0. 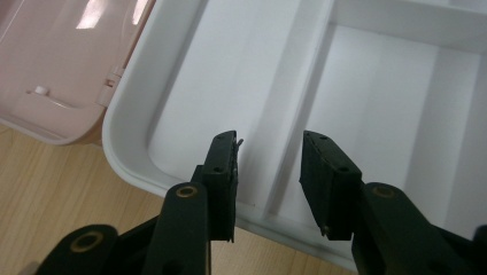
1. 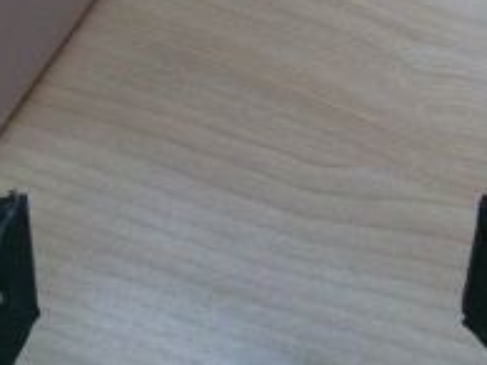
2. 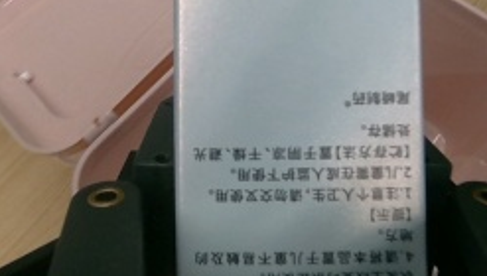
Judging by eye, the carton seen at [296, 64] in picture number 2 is 72 millimetres from the camera.
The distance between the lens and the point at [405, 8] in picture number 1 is 212 millimetres.
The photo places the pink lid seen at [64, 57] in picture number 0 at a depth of 177 millimetres.
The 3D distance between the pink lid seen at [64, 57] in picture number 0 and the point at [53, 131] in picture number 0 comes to 62 millimetres.
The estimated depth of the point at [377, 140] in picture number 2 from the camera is 72 millimetres.
